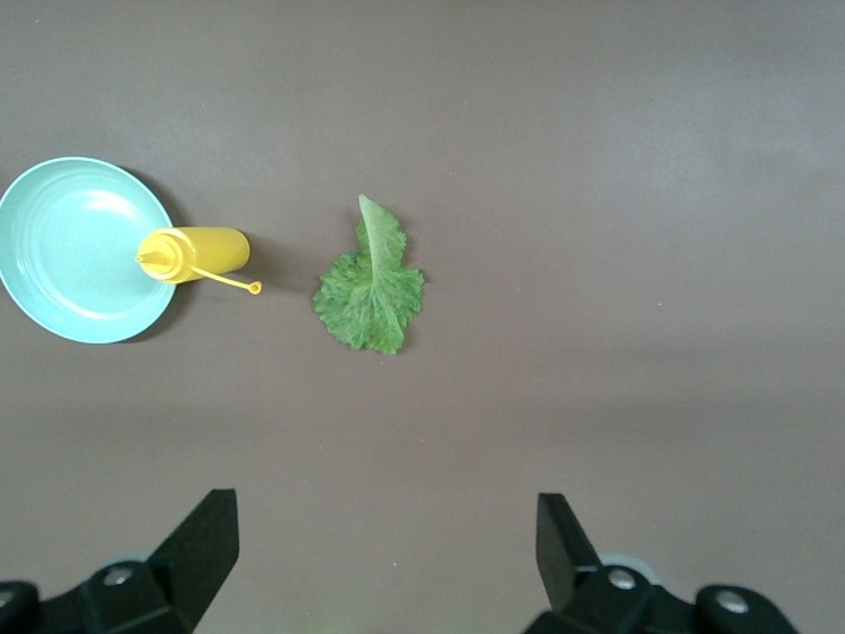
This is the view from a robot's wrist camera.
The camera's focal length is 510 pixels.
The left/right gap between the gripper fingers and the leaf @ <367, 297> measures 4.9 cm to the left.
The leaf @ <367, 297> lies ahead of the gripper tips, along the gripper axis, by 40.7 cm.
